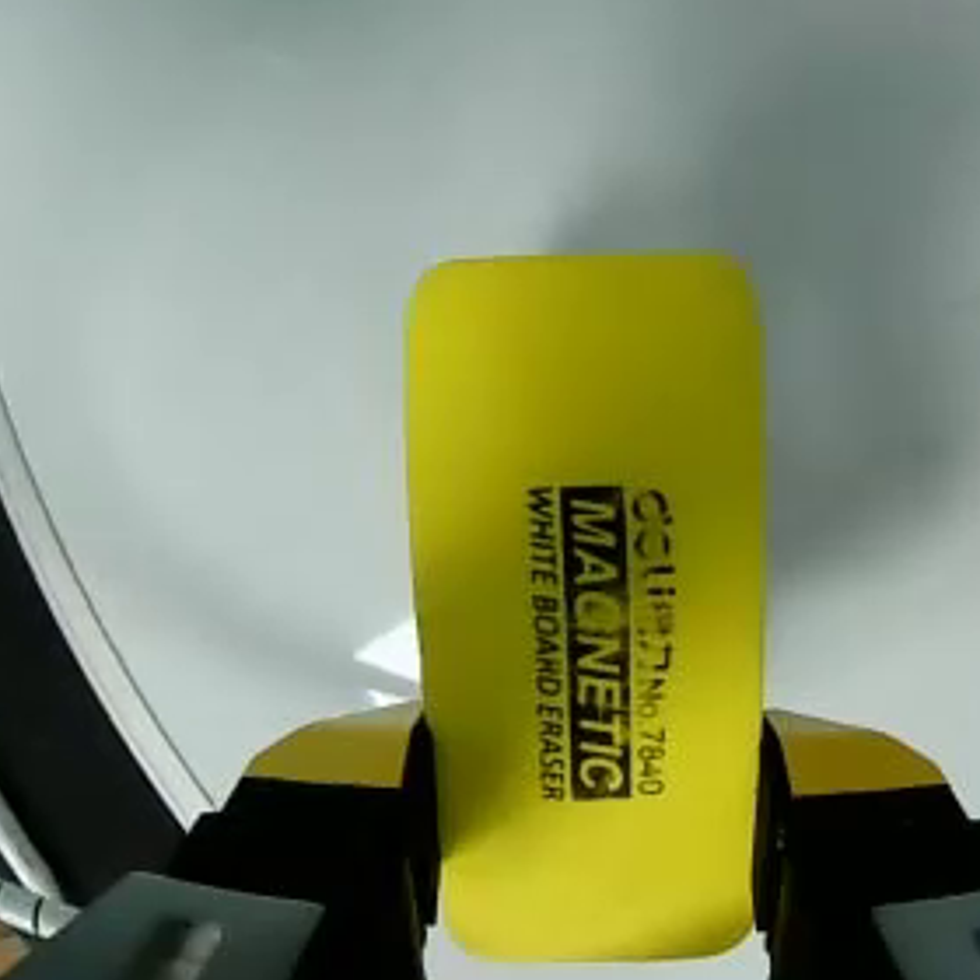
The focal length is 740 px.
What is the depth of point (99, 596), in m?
0.175
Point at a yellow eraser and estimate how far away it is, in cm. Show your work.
Position in the image: (582, 390)
Edge pixels: (418, 607), (761, 607)
Apparent span = 761 - 418 = 343 px
Real span ≈ 4.3 cm
Distance from the camera = focal length × real span / apparent span = 740 × 4.3 / 343 = 9.3 cm
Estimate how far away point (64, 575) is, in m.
0.175
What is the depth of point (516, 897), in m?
0.085
